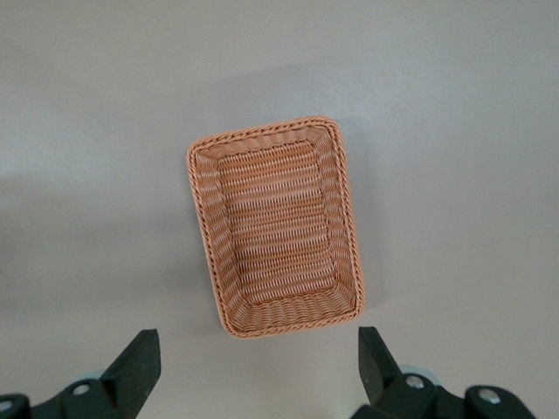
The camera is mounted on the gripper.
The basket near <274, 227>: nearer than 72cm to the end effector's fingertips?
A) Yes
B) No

A

